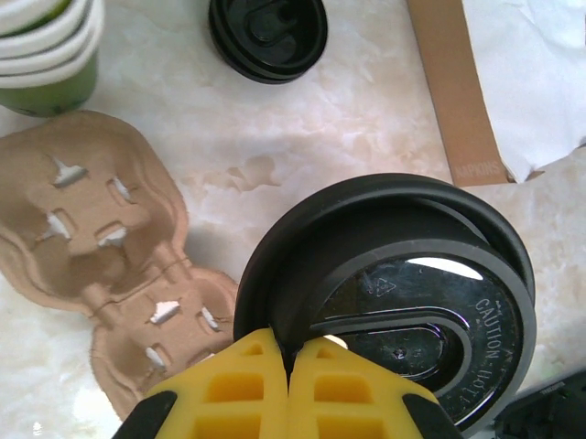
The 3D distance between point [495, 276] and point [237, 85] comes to 0.249 m.
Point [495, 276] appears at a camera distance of 0.087 m.
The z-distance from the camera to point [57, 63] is 0.141 m.
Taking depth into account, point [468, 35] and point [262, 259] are 0.315 m apart.
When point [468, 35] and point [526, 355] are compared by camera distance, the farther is point [468, 35].
